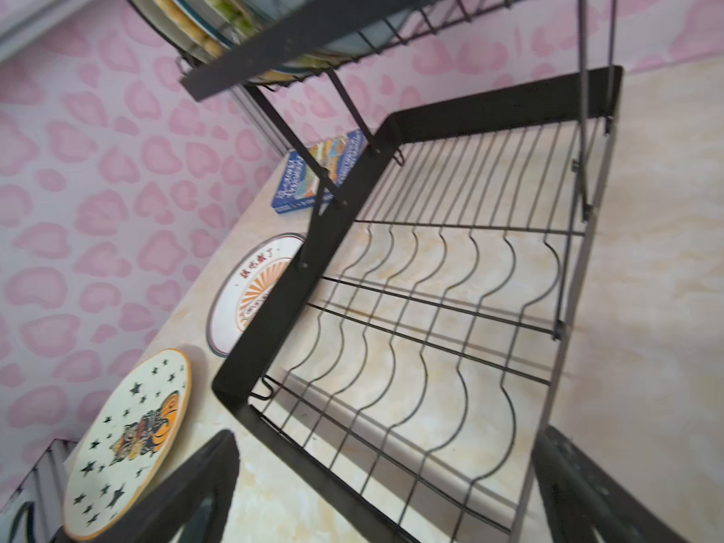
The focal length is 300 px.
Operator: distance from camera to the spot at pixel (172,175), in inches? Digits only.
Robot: 26.6
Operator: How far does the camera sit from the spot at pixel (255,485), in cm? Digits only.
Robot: 31.4
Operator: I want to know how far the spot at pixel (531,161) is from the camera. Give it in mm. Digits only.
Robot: 340
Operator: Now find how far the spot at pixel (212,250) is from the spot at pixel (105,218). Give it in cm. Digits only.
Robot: 19.9
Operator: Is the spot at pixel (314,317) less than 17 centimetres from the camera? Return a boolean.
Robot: false
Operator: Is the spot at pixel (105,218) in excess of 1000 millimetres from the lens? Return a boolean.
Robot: false
